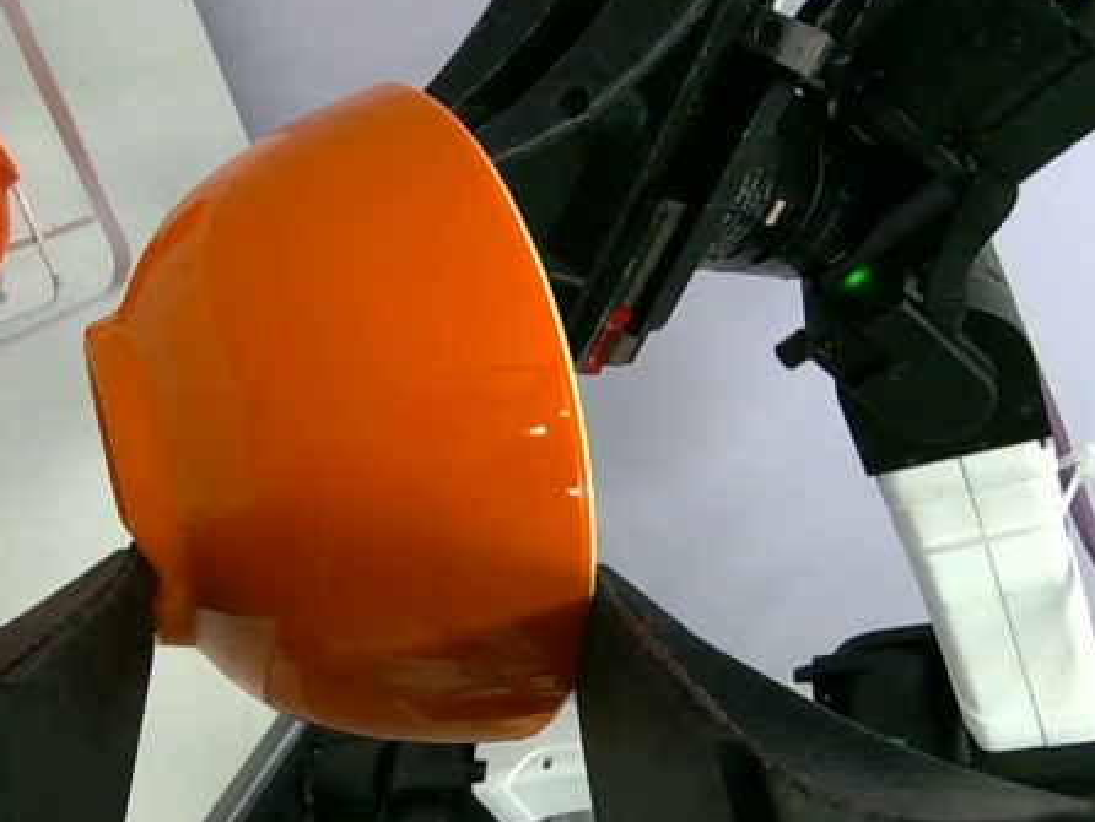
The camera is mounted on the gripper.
Side to side, the width of the orange bowl located at 332,379 is about 0.066 m.
In real life, the orange bowl located at 332,379 is about 0.095 m long.
Looking through the camera, the orange bowl located at 332,379 is about 0.126 m away.
